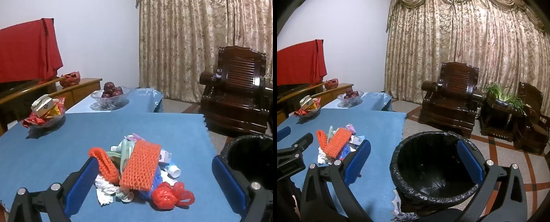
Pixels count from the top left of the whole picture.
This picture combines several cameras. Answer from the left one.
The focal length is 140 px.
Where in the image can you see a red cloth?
(13,59)

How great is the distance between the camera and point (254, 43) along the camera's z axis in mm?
1264

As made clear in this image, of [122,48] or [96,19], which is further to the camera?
[122,48]

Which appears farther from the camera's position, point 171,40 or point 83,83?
point 171,40

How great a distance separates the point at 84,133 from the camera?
0.609 m

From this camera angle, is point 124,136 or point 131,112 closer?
point 124,136

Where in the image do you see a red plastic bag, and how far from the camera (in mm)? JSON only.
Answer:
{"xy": [169, 195], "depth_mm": 250}

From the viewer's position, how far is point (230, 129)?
46.89 inches

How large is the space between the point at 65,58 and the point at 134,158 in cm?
176.9

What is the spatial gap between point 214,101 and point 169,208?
4.236ft

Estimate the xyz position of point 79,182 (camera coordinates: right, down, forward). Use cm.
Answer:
(-4.1, 4.8, 8.2)

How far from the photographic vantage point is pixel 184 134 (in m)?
0.527

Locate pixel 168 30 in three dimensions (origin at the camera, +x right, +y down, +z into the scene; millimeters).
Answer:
(512, -1412, 2131)

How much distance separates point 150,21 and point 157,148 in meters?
2.649

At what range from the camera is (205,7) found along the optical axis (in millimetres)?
1553

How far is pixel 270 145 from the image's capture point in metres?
0.331

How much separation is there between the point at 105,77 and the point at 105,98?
149.7 cm

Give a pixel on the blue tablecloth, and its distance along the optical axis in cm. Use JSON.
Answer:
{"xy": [40, 155], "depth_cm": 46.5}

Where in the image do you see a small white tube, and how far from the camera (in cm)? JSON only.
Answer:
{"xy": [175, 170], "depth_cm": 33.0}

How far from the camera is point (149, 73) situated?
2670 millimetres

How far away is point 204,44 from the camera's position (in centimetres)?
185.0
